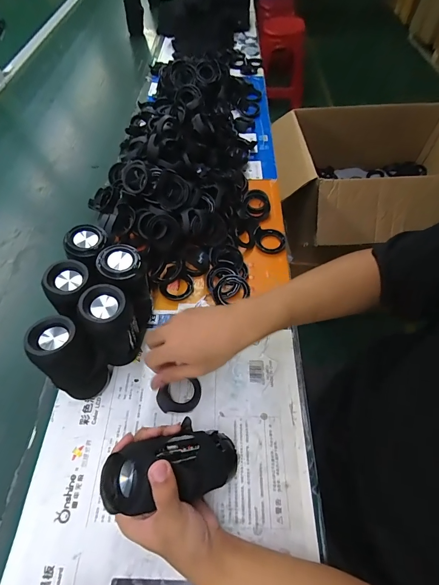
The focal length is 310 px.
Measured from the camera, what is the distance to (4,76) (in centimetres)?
112.4

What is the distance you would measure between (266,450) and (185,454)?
0.142 meters

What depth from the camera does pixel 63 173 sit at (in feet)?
4.285

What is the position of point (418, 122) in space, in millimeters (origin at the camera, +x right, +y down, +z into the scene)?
(702, -600, 1096)

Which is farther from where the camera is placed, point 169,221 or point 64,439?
point 169,221

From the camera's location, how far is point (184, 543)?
301mm

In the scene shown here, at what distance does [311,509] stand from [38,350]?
38.5cm

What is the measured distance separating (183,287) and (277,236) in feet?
0.740

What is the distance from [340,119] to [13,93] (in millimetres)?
1187

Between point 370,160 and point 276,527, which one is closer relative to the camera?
point 276,527

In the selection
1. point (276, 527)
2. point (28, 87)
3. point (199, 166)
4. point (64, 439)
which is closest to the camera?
point (276, 527)

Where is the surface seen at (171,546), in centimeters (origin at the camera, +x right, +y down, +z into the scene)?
(-4.8, 25.1, 30.7)

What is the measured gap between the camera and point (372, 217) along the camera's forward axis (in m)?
0.873

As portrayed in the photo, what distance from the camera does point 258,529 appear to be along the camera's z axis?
15.12 inches

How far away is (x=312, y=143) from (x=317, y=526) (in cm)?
116.0

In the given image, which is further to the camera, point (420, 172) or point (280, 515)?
point (420, 172)

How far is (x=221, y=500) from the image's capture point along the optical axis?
40.3 cm

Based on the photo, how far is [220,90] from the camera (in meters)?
0.900

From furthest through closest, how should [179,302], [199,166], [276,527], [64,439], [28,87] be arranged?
[28,87], [199,166], [179,302], [64,439], [276,527]

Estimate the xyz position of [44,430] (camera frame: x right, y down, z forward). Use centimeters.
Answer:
(-25.5, 20.0, 45.2)

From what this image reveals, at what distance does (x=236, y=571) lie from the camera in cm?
31.3

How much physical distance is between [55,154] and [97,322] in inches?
46.63

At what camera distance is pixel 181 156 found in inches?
26.15
